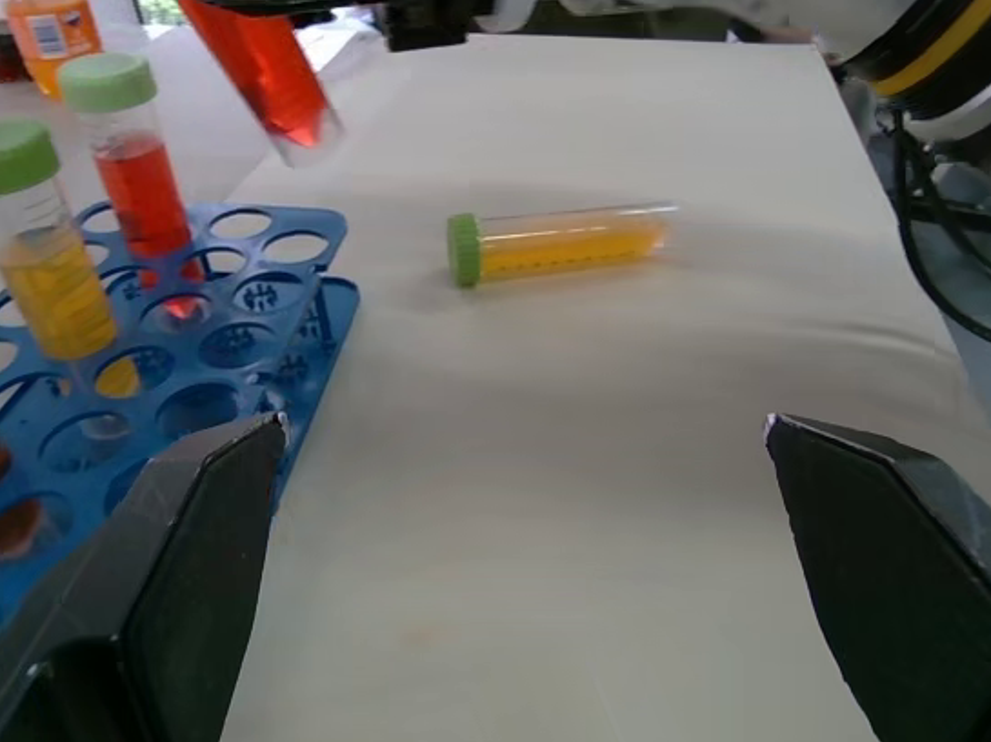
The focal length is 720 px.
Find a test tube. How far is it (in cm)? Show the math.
Pixel: (515, 246)
Edge pixels: (561, 214), (564, 272)
Size in the image = √((564 - 561)² + (272 - 214)²) = 58 px
Real size ≈ 3.0 cm
Distance = focal length · real size / size in the image = 720 · 3.0 / 58 = 37.2 cm
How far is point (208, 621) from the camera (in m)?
0.073
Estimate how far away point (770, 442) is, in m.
0.102
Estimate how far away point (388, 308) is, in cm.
35.7
